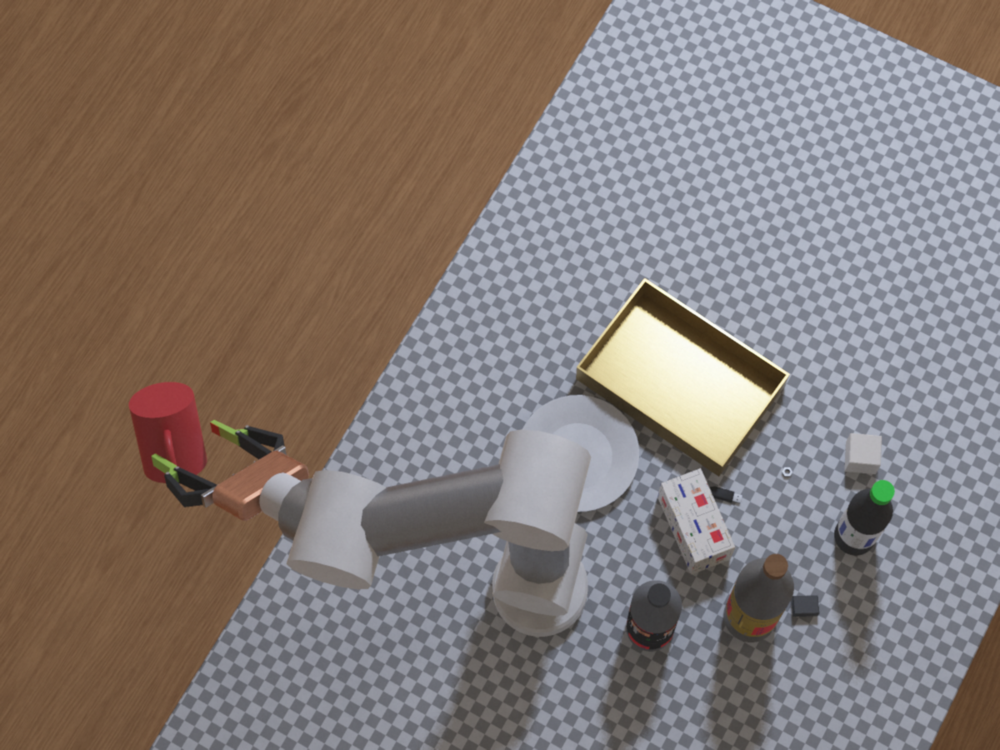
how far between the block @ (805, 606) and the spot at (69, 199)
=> 1.88 metres.
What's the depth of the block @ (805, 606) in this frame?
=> 2.59 metres.
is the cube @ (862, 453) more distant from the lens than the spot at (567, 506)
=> Yes.
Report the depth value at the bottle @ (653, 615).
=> 2.43 metres.
